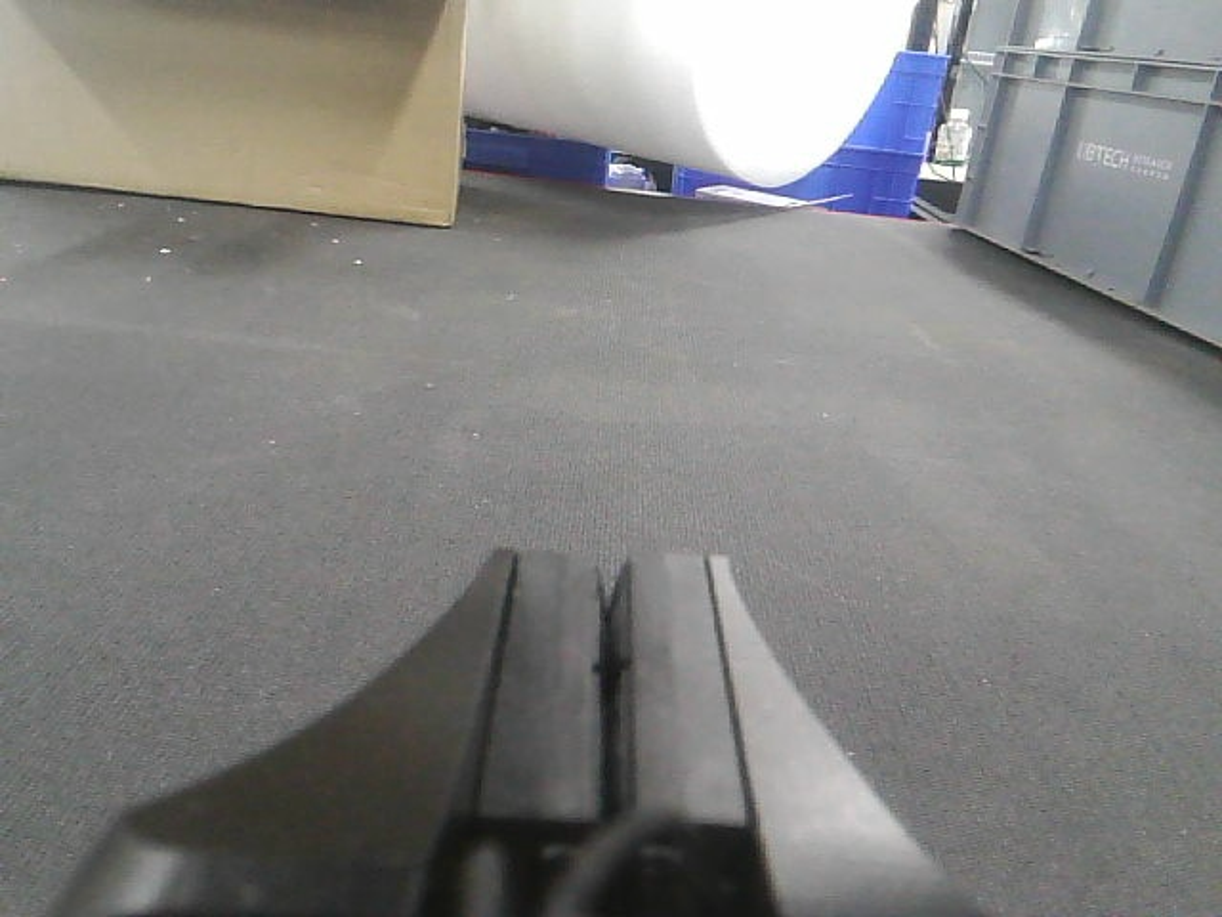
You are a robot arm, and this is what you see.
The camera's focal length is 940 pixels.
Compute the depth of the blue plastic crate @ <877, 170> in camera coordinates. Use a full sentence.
Measured from the camera, the blue plastic crate @ <877, 170> is 145.2 cm away.
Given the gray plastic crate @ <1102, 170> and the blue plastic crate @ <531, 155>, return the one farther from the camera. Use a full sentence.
Of the gray plastic crate @ <1102, 170> and the blue plastic crate @ <531, 155>, the one with the larger depth is the blue plastic crate.
